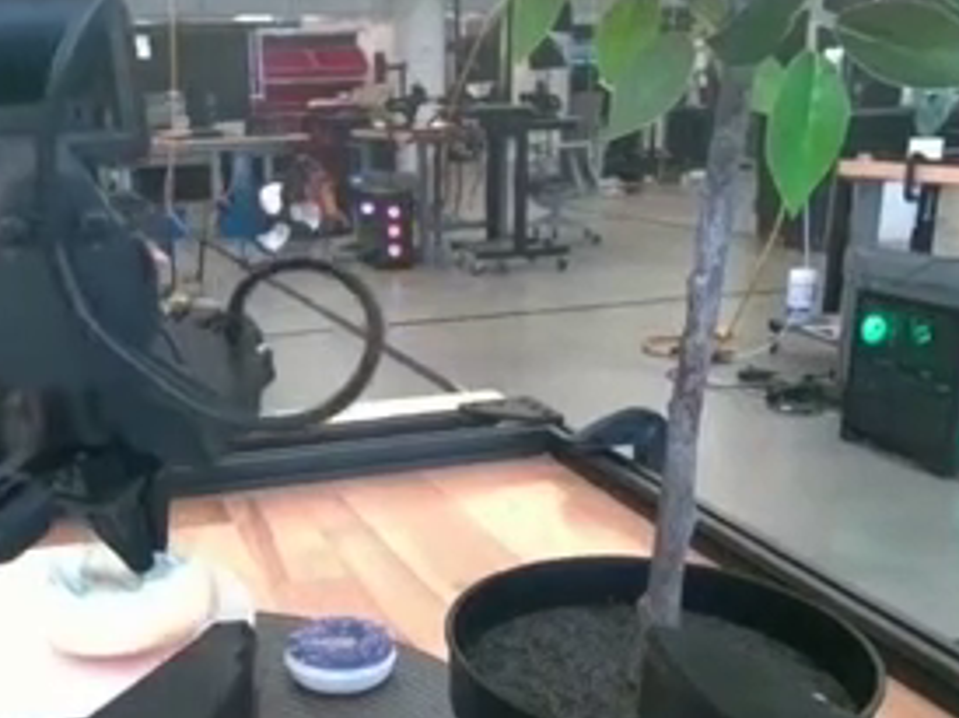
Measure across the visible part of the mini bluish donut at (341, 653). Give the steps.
Physical span ≈ 5.0 cm
Edge pixels: (285, 656), (397, 656)
Apparent span = 397 − 285 = 112 px
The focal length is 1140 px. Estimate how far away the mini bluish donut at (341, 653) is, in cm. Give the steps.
Distance = focal length × physical span / apparent span = 1140 × 5.0 / 112 = 50.9 cm
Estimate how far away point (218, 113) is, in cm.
421.4
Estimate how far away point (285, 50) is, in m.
4.231
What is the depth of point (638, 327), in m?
4.089
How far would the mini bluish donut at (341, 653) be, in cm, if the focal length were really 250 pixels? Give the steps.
Distance = focal length × physical span / apparent span = 250 × 5.0 / 112 = 11.2 cm
